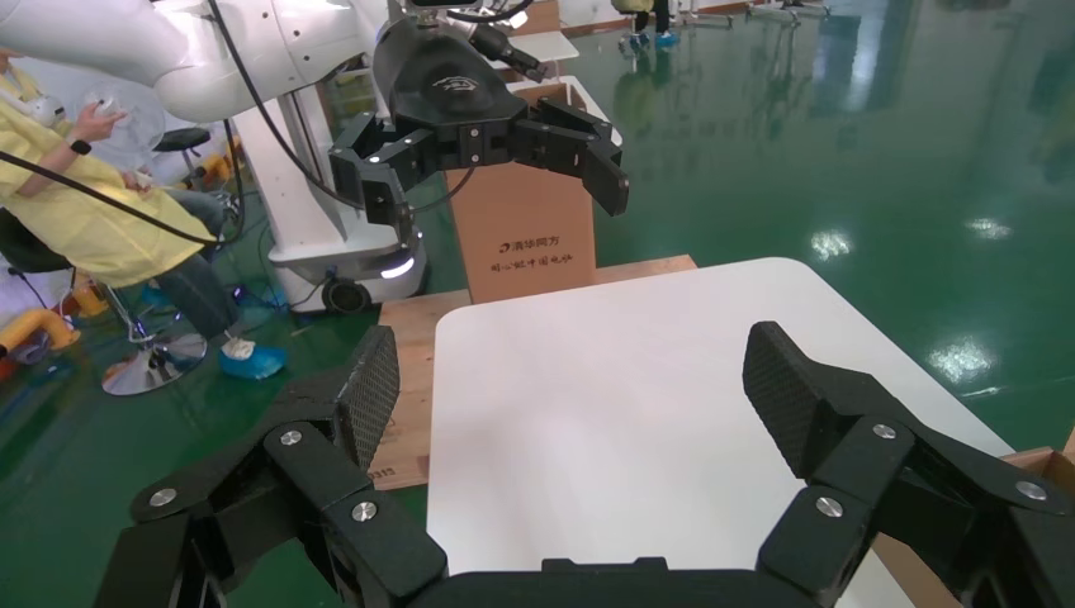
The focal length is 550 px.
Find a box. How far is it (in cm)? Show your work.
Position in the image: (520, 205)
Endpoints: (459, 238), (593, 217)
Apparent span = sqrt((593 - 459)**2 + (238 - 217)**2) = 136 px
Real span ~ 35.9 cm
Depth = focal length * real span / apparent span = 550 * 35.9 / 136 = 145.2 cm
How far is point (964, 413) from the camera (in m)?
0.582
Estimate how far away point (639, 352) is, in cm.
70.0
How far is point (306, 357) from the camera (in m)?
2.071
